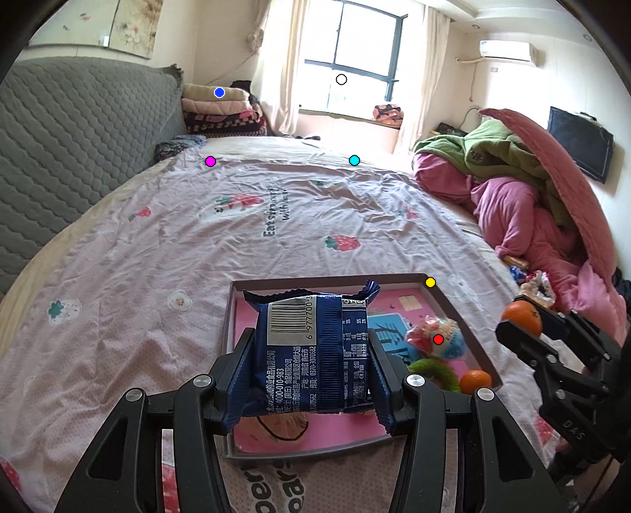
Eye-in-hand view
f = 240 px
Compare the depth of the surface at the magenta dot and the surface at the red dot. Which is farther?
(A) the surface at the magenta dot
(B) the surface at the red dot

(A) the surface at the magenta dot

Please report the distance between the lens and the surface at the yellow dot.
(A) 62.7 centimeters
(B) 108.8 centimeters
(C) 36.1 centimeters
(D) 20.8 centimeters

(C) 36.1 centimeters

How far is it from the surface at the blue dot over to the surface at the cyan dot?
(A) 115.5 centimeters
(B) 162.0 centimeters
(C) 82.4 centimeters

(A) 115.5 centimeters

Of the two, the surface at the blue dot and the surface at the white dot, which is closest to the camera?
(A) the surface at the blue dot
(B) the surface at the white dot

(A) the surface at the blue dot

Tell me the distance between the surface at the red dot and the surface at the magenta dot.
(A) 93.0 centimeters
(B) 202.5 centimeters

(A) 93.0 centimeters

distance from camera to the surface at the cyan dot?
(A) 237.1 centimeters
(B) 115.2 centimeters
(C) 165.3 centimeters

(B) 115.2 centimeters

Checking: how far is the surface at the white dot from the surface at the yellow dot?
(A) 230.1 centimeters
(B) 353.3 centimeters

(B) 353.3 centimeters

